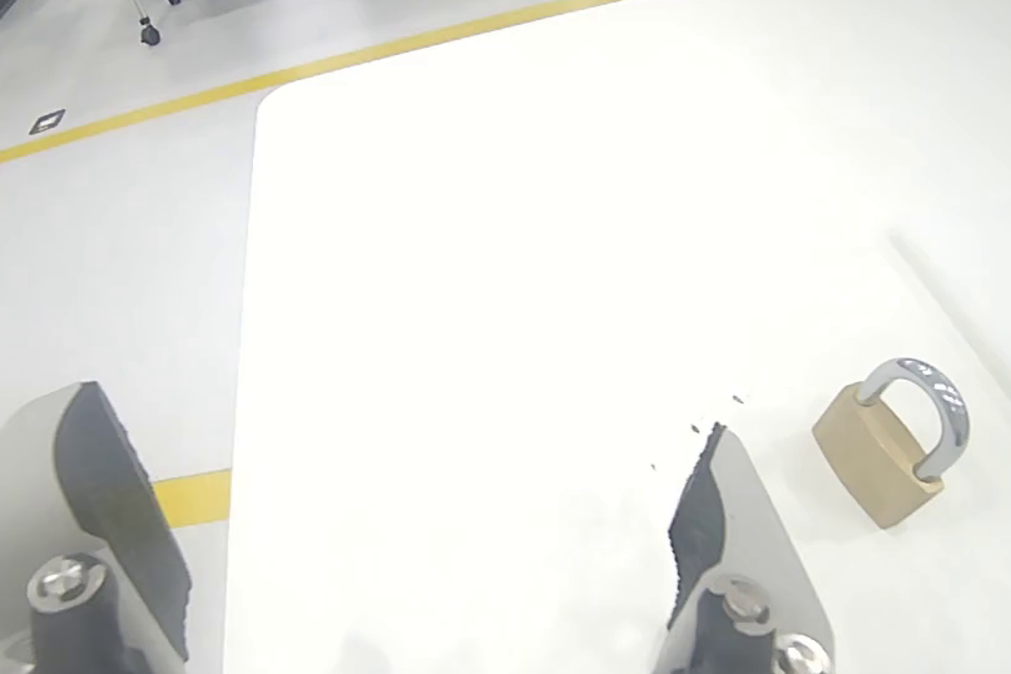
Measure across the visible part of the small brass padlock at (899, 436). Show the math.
True size ~ 4.7 cm
Edge pixels: (858, 383), (941, 490)
Size in pixels = sqrt((941 - 858)**2 + (490 - 383)**2) = 135 px
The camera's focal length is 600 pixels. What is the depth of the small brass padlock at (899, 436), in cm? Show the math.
Depth = focal length * true size / size in pixels = 600 * 4.7 / 135 = 20.9 cm
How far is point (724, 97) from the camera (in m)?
0.350
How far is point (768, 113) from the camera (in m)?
0.336
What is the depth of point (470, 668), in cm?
21.0
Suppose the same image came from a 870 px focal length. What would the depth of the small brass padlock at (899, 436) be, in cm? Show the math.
Depth = focal length * true size / size in pixels = 870 * 4.7 / 135 = 30.3 cm
